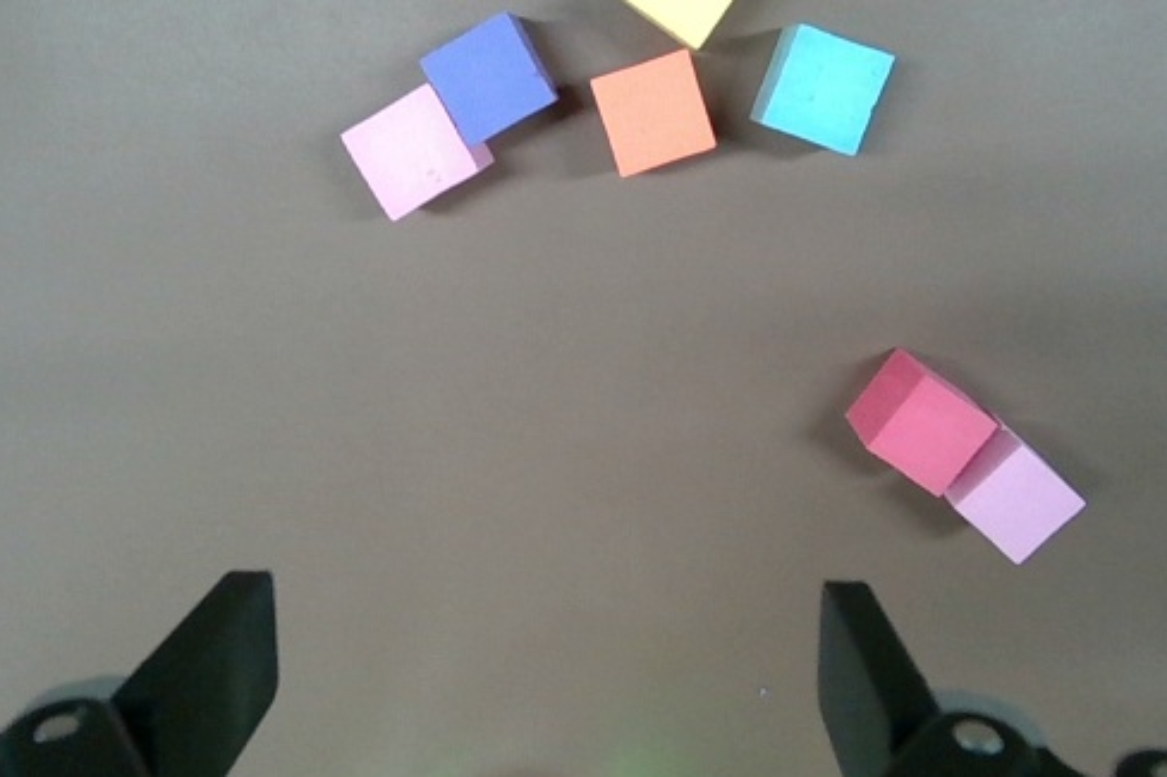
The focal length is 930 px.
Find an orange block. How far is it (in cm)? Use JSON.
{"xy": [651, 101], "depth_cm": 53.9}
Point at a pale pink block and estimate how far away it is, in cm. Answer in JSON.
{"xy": [412, 154], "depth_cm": 55.2}
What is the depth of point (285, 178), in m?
0.617
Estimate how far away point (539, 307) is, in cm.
63.2
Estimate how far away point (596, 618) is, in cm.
68.0
